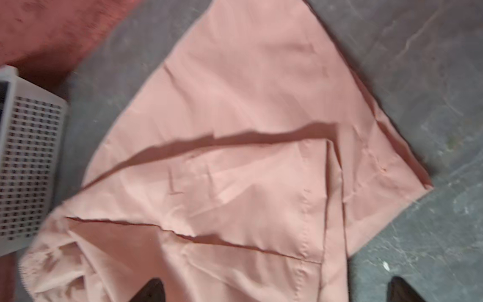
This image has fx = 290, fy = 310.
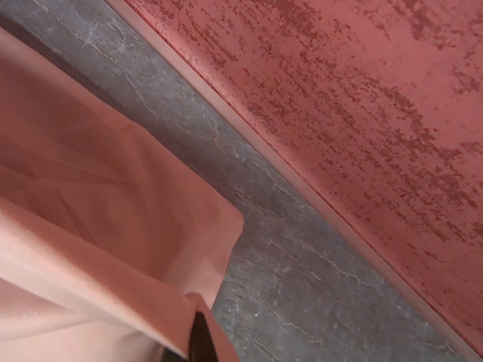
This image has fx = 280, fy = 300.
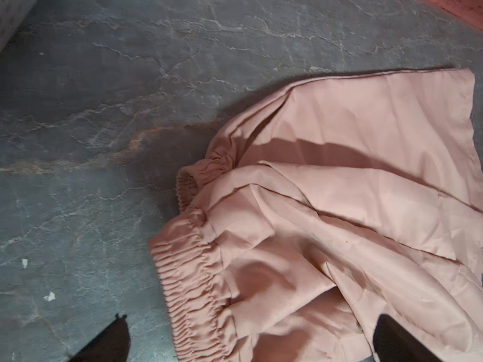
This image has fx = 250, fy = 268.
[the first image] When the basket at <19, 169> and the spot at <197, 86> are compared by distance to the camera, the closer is the spot at <197, 86>.
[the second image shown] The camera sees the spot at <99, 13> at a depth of 11.8 inches.
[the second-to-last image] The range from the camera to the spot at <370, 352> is 14.1 inches.
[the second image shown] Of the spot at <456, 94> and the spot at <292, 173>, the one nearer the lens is the spot at <456, 94>.
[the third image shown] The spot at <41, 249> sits 7.5 inches from the camera.
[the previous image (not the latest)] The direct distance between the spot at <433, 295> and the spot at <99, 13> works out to 21.2 inches.
